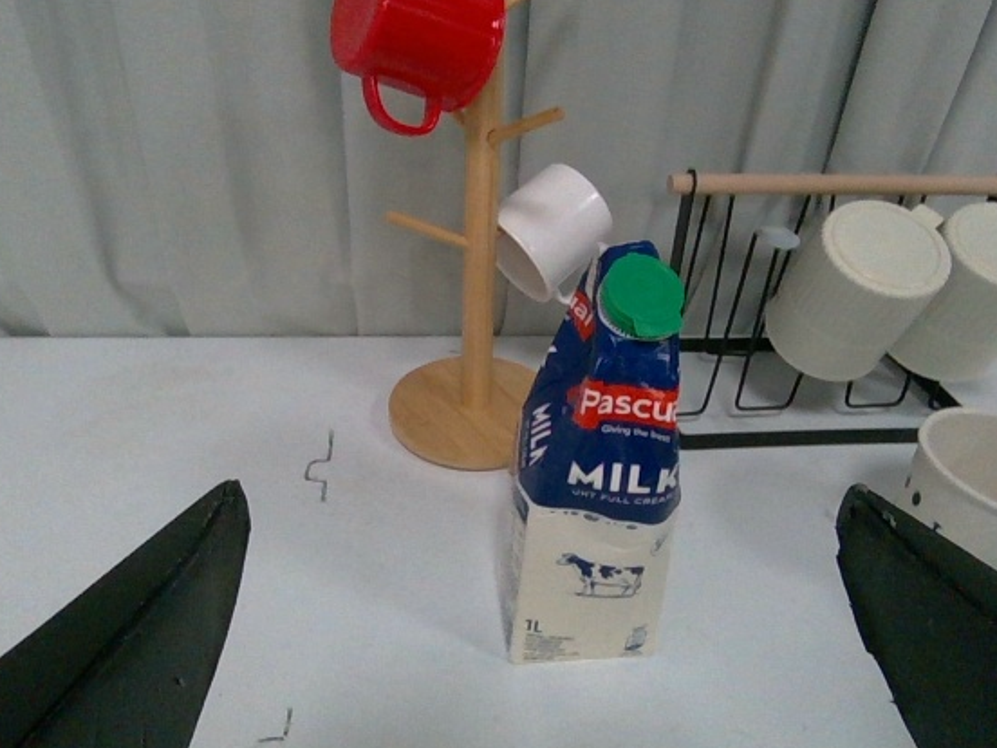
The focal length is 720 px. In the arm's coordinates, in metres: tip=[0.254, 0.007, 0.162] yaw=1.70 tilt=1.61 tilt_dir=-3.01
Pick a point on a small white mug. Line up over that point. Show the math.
Small white mug: pixel (988, 463)
Spot straight below the gripper: below the picture
Offset right in the picture ≈ 0.301 m
Offset up in the picture ≈ 0.252 m
Picture right, in the arm's axes = (cos(yaw), sin(yaw)) = (cos(1.70), sin(1.70)) = (-0.129, 0.992)
Picture up, in the arm's axes = (-sin(yaw), cos(yaw)) = (-0.992, -0.129)
Move = offset right * picture right + offset up * picture up = 0.301 * (-0.129, 0.992) + 0.252 * (-0.992, -0.129) = (-0.289, 0.266) m
Target = tip + move = (0.254, 0.007) + (-0.289, 0.266) = (-0.035, 0.273) m
Length of the move = sqrt((-0.289)^2 + 0.266^2) = 0.393 m
Lined up before moving (within 0.02 m)? 0.393 >= 0.02, so no
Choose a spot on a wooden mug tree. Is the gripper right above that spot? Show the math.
Wooden mug tree: pixel (454, 409)
Spot straight below the gripper: below the picture
Offset right in the picture ≈ -0.008 m
Offset up in the picture ≈ 0.359 m
Picture right, in the arm's axes = (cos(yaw), sin(yaw)) = (cos(1.70), sin(1.70)) = (-0.129, 0.992)
Picture up, in the arm's axes = (-sin(yaw), cos(yaw)) = (-0.992, -0.129)
Move = offset right * picture right + offset up * picture up = -0.008 * (-0.129, 0.992) + 0.359 * (-0.992, -0.129) = (-0.355, -0.054) m
Target = tip + move = (0.254, 0.007) + (-0.355, -0.054) = (-0.101, -0.047) m
Length of the move = sqrt((-0.355)^2 + (-0.054)^2) = 0.359 m
Lined up (within 0.02 m)? 0.359 >= 0.02, so no
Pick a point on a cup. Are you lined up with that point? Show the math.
Cup: pixel (555, 223)
Spot straight below the gripper: below the picture
Offset right in the picture ≈ 0.052 m
Offset up in the picture ≈ 0.360 m
Picture right, in the arm's axes = (cos(yaw), sin(yaw)) = (cos(1.70), sin(1.70)) = (-0.129, 0.992)
Picture up, in the arm's axes = (-sin(yaw), cos(yaw)) = (-0.992, -0.129)
Move = offset right * picture right + offset up * picture up = 0.052 * (-0.129, 0.992) + 0.360 * (-0.992, -0.129) = (-0.364, 0.005) m
Target = tip + move = (0.254, 0.007) + (-0.364, 0.005) = (-0.110, 0.012) m
Length of the move = sqrt((-0.364)^2 + 0.005^2) = 0.364 m
Lined up (within 0.02 m)? 0.364 >= 0.02, so no
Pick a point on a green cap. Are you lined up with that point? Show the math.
Green cap: pixel (642, 291)
Spot straight below the gripper: below the picture
Offset right in the picture ≈ 0.057 m
Offset up in the picture ≈ 0.161 m
Picture right, in the arm's axes = (cos(yaw), sin(yaw)) = (cos(1.70), sin(1.70)) = (-0.129, 0.992)
Picture up, in the arm's axes = (-sin(yaw), cos(yaw)) = (-0.992, -0.129)
Move = offset right * picture right + offset up * picture up = 0.057 * (-0.129, 0.992) + 0.161 * (-0.992, -0.129) = (-0.167, 0.036) m
Target = tip + move = (0.254, 0.007) + (-0.167, 0.036) = (0.087, 0.043) m
Length of the move = sqrt((-0.167)^2 + 0.036^2) = 0.171 m
Lined up (within 0.02 m)? 0.171 >= 0.02, so no
